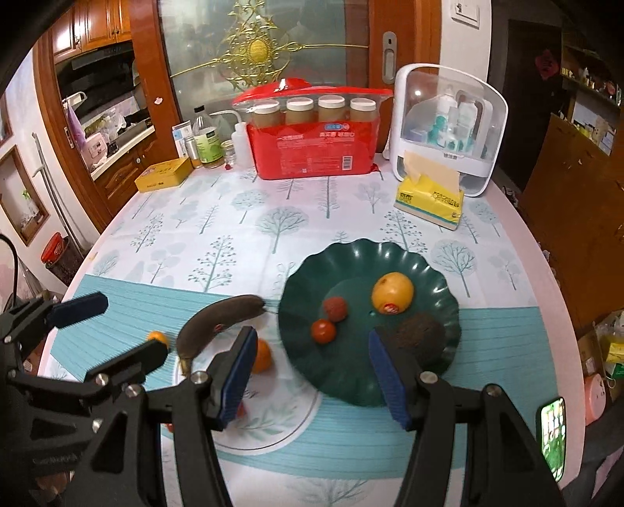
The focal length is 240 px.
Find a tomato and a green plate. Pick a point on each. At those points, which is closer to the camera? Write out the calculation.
Tomato: at (323, 331), depth ≈ 27.6 cm
Green plate: at (347, 270), depth ≈ 35.5 cm
Comparison: 27.6 < 35.5
Closer to the camera: tomato
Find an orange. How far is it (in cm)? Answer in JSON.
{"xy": [263, 361], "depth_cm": 25.5}
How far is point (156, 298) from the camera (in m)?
0.343
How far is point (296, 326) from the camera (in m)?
0.294
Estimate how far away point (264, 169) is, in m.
0.517
